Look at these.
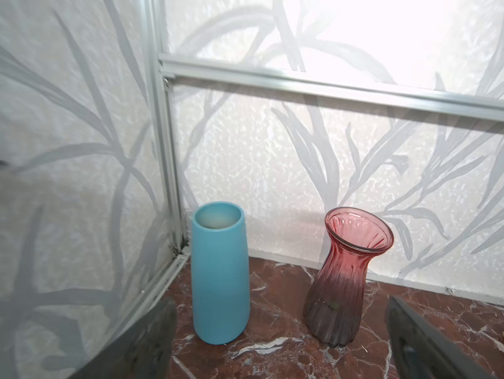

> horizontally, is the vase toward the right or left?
right
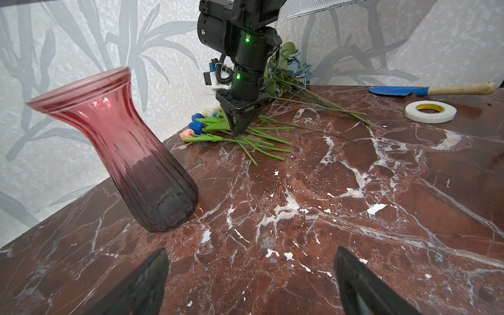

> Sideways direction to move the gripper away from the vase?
right
